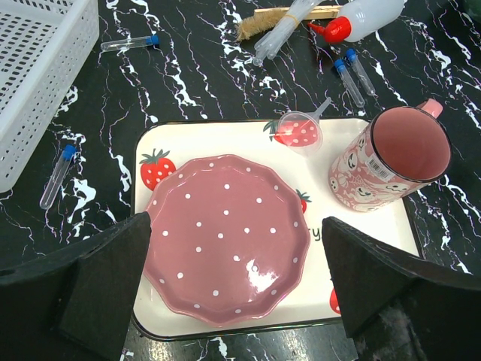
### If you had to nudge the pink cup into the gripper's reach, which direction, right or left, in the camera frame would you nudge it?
Left.

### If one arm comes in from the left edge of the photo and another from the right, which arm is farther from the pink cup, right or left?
Left.

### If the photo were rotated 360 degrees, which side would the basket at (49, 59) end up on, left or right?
Left.

